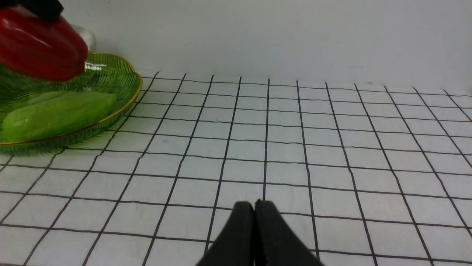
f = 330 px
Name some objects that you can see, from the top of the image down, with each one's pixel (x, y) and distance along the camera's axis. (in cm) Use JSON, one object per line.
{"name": "white object", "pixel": [88, 36], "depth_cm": 51.7}
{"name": "green basket", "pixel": [104, 73], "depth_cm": 49.2}
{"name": "green cucumber", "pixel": [44, 96], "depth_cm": 46.8}
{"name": "green cucumber", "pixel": [67, 113], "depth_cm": 36.7}

